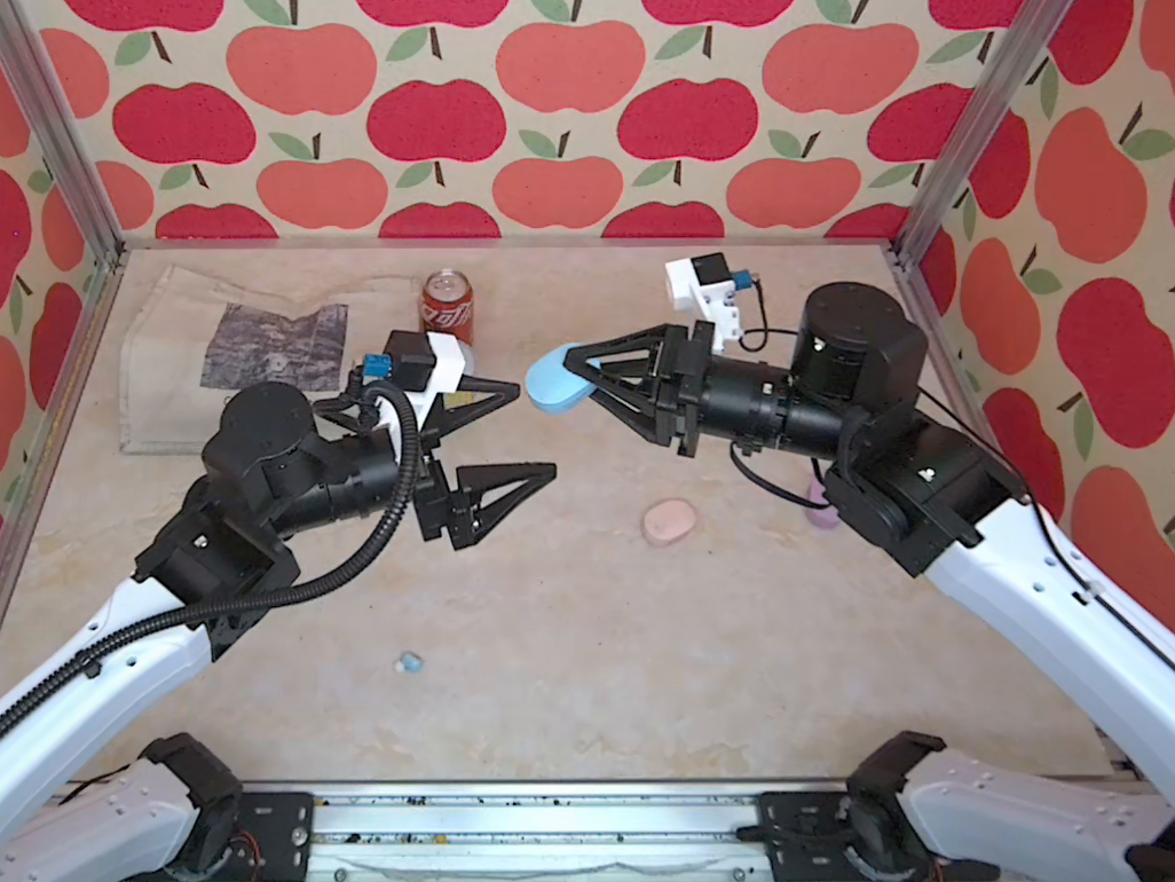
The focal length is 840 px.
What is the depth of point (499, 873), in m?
0.739
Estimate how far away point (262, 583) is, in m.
0.536
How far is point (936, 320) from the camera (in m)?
1.206
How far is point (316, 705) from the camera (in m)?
0.830
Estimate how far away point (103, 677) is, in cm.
47.5
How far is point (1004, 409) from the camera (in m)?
1.050
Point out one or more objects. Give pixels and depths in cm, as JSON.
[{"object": "pink earbud charging case", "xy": [664, 522], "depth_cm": 92.8}]
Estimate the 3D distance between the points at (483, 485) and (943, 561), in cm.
27.7
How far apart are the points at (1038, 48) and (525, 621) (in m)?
0.893
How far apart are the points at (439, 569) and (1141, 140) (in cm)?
84.4
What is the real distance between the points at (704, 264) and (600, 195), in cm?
59.2
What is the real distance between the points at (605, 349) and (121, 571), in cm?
62.8
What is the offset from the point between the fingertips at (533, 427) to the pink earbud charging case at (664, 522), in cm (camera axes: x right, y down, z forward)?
17.1, 14.3, 30.3
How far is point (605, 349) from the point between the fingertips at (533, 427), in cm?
7.9
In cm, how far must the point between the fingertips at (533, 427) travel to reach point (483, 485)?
8.3
